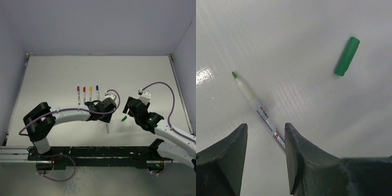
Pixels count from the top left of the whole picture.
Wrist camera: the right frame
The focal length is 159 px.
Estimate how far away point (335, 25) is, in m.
0.168
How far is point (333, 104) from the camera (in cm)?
19.4
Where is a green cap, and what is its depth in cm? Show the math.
Pixel: (347, 56)
Edges: (338, 75), (355, 37)
Apparent size = sqrt((355 - 338)^2 + (75 - 37)^2) = 42 px
Actual size ≈ 4.3 cm
Depth = focal length * actual size / apparent size = 159 * 4.3 / 42 = 16.3 cm
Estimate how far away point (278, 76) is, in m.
0.173
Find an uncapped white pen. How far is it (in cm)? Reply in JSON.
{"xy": [256, 108], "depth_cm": 17.6}
